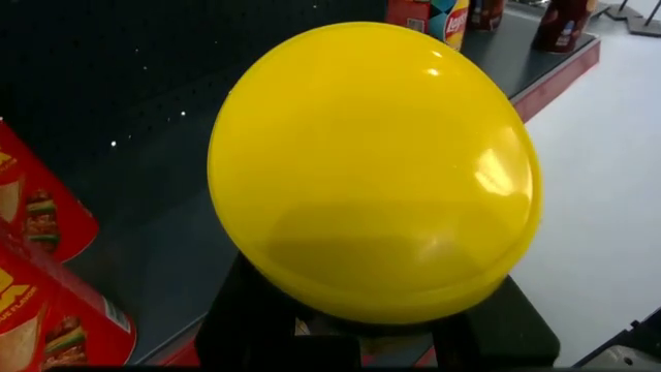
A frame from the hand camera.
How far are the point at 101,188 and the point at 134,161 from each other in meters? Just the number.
0.052

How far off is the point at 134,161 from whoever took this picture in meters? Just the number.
0.426

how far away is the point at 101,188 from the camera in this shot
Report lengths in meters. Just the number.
0.394

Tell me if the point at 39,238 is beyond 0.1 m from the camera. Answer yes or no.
Yes.

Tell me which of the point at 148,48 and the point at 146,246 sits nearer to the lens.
point at 146,246

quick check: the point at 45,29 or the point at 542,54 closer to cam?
point at 45,29

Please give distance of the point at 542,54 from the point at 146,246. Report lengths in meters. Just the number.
0.638

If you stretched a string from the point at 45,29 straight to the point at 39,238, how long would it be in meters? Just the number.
0.217

